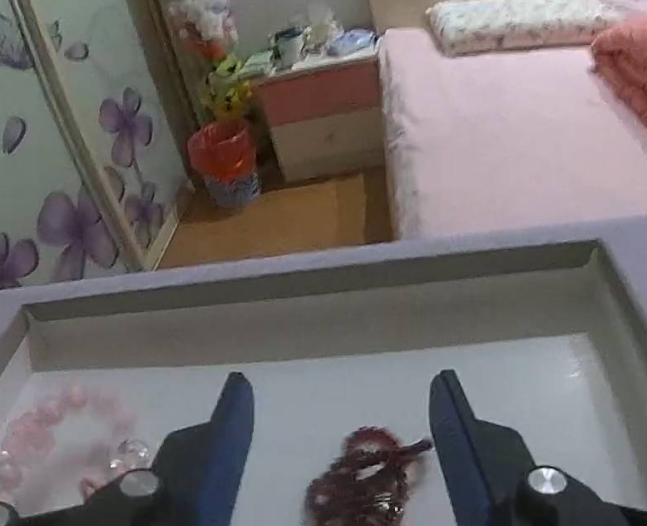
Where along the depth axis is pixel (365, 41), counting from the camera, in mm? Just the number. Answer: 1737
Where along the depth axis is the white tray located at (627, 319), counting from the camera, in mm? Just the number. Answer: 181
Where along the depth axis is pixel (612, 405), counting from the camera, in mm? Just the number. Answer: 171
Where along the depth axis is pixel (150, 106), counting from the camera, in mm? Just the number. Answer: 1814
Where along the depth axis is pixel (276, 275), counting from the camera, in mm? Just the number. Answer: 238
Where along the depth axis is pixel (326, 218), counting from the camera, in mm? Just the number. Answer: 1721
